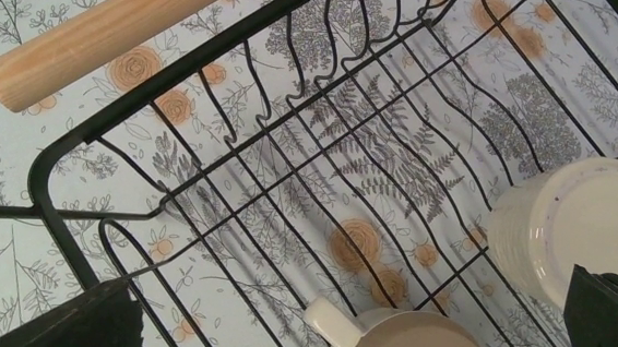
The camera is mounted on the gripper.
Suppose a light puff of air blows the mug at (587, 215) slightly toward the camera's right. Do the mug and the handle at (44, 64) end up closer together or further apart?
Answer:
Further apart
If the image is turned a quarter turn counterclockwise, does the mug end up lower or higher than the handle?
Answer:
Higher
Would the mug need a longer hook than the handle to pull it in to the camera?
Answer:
Yes
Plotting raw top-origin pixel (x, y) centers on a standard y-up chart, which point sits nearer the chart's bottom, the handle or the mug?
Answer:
The handle
